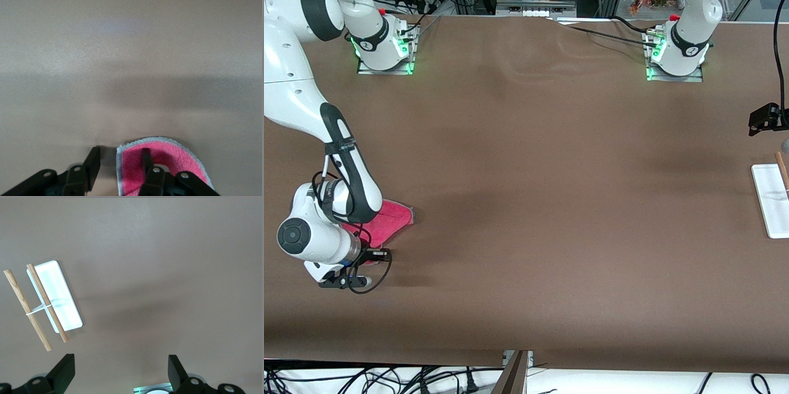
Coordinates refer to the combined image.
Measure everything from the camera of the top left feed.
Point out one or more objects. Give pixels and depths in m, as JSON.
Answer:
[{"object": "pink cloth", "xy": [172, 157], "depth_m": 0.146}]

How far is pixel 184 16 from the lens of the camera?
133 mm

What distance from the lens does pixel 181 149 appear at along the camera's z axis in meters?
0.141

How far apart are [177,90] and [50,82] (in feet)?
0.386

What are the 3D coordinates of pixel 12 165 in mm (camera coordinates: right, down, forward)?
(-125, 70, 165)

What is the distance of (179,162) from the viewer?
5.70 inches

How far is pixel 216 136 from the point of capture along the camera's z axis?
0.483 feet

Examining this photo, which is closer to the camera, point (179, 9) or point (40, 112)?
point (179, 9)

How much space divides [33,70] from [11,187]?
0.425 ft

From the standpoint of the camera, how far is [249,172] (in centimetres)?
15.0

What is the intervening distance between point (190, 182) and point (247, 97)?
94 millimetres

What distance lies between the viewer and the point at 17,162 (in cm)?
16.4

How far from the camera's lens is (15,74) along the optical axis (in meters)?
0.150

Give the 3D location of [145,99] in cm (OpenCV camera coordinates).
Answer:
(1.2, 0.1, 14.6)

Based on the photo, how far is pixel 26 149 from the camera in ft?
0.529

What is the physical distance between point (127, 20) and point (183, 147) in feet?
0.401
